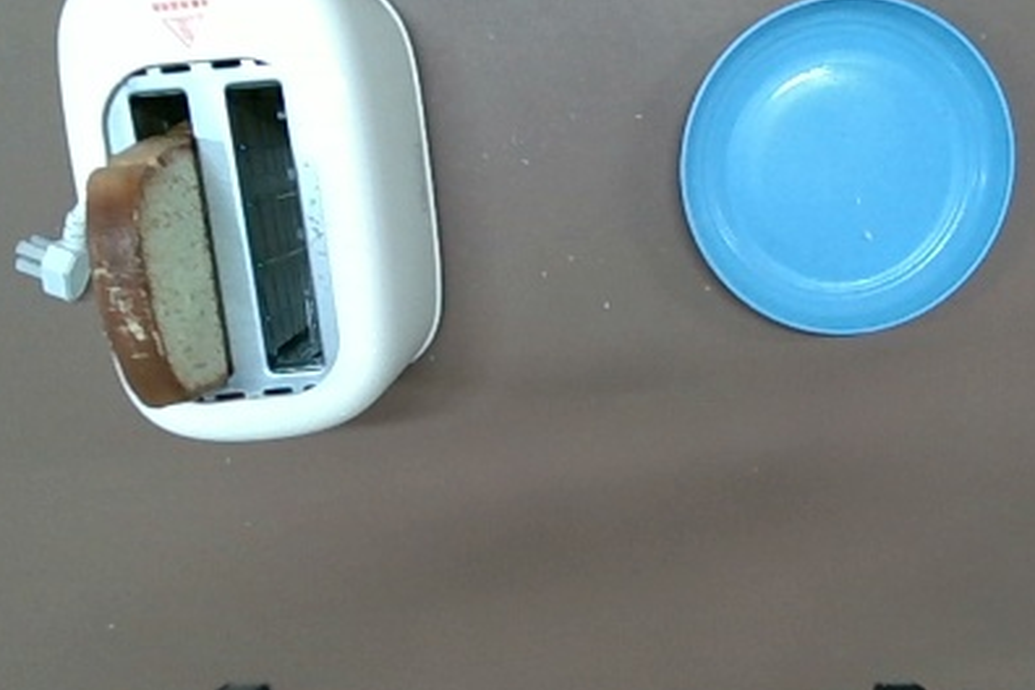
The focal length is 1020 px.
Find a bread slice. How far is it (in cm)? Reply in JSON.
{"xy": [147, 218], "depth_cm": 38.9}
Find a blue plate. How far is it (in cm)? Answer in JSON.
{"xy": [850, 147], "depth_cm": 61.0}
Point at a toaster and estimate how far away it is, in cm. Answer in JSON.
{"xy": [228, 37], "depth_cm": 43.3}
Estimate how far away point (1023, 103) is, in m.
0.617
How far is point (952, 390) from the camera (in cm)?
64.9
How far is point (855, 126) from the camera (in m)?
0.608
